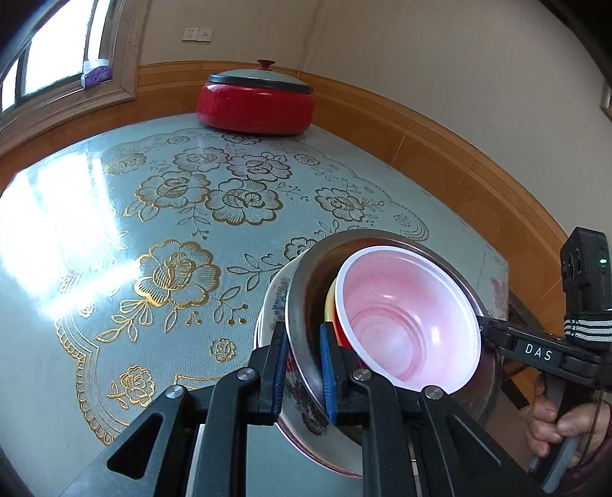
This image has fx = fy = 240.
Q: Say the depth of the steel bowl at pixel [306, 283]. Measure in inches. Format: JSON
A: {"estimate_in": 5.5}
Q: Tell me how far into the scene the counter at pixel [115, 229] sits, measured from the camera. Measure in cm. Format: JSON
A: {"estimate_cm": 21.1}
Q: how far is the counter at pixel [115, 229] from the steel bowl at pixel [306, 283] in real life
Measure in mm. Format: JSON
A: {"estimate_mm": 245}
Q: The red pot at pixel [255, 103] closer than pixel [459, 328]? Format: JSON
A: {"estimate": false}
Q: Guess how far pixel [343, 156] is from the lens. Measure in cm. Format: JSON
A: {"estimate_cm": 53.7}
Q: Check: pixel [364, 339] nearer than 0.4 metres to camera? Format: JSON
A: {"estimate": true}
